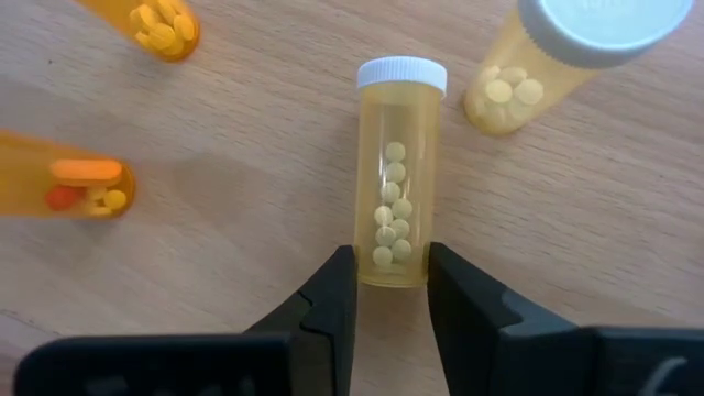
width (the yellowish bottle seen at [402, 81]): 0.9 in
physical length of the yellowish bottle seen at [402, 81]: 2.5 in
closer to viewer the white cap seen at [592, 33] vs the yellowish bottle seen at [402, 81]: The white cap
